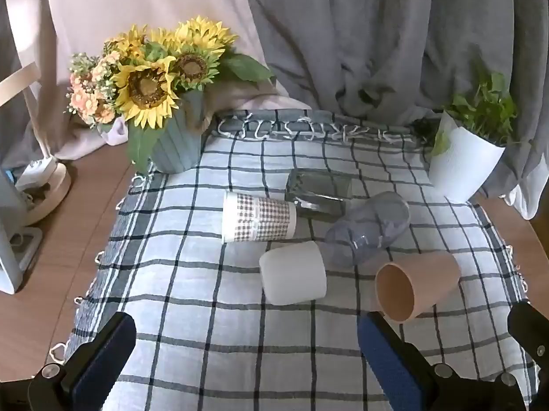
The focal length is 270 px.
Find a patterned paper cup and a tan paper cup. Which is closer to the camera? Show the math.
Patterned paper cup: at (250, 217), depth ≈ 33.8 cm
Tan paper cup: at (414, 283), depth ≈ 24.8 cm
Comparison: 24.8 < 33.8
Closer: tan paper cup
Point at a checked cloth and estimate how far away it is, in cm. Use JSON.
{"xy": [233, 390], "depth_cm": 25.9}
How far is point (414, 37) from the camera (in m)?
0.306
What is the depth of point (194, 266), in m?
0.359
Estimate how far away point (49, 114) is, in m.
0.494
